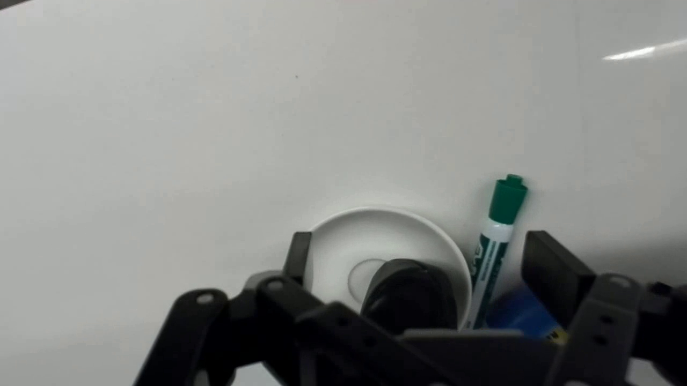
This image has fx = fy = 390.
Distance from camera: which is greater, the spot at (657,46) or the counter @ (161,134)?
The counter @ (161,134) is the more distant one.
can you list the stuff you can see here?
there's a white round dish with a rounded black object over it, a green marker, a partly hidden blue and yellow object, a white surface and the black gripper.
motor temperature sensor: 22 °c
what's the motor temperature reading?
22 °c
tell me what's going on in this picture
a black gripper is reaching over a white surface where a round white dish, a green marker and a few partly hidden things sit close together.
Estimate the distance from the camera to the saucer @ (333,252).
0.256 meters, roughly.
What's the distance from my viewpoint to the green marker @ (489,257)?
Somewhere near 0.238 meters.
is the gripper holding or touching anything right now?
the gripper's jaws are open and it doesn't clearly have hold of anything, though they block part of the view.
